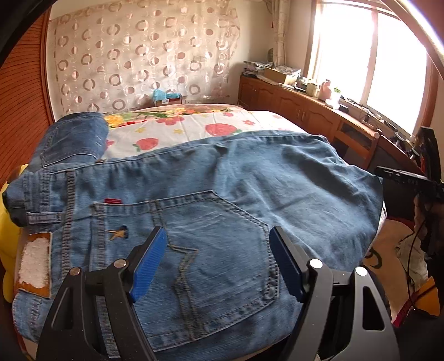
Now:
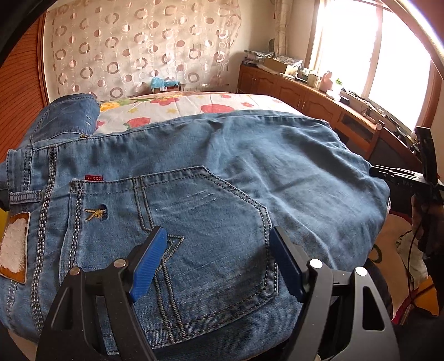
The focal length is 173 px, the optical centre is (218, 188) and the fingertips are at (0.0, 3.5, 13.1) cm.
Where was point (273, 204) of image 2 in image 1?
[274, 222]
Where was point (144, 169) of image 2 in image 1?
[159, 193]
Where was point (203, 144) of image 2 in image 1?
[211, 169]
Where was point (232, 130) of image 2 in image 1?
[236, 154]
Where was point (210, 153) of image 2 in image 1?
[217, 178]
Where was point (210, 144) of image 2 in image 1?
[217, 169]
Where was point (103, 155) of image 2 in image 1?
[119, 180]
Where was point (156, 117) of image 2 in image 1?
[163, 138]
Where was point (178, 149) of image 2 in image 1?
[188, 174]
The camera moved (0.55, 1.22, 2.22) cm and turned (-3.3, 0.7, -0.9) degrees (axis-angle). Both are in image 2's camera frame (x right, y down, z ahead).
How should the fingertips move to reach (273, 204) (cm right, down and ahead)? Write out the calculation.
Same point in image 1: (274, 222)
Lens distortion: small
Without the rotation = (274, 222) rotated by (3.3, -0.7, 0.9) degrees = (271, 212)
Shift in y = 212 - 204 = 8 px, too small to triangulate
Depth by eye ~ 14.3 cm
Right of the camera ~ 4.8 cm
Down from the camera ~ 1.4 cm
Offset = (right, down, depth) - fingertips = (4.8, 1.4, 14.3) - (0.0, 3.5, 13.1) = (4.8, -2.1, 1.2) cm
If I closed now, would that point be between the fingertips? no
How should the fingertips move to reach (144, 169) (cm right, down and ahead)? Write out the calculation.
Same point in image 1: (159, 193)
Lens distortion: too large to triangulate
Depth by eye ~ 15.4 cm
Right of the camera ~ -7.0 cm
Down from the camera ~ -1.8 cm
Offset = (right, down, depth) - fingertips = (-7.0, -1.8, 15.4) - (0.0, 3.5, 13.1) = (-7.0, -5.3, 2.3) cm
If I closed now, would that point be between the fingertips? no
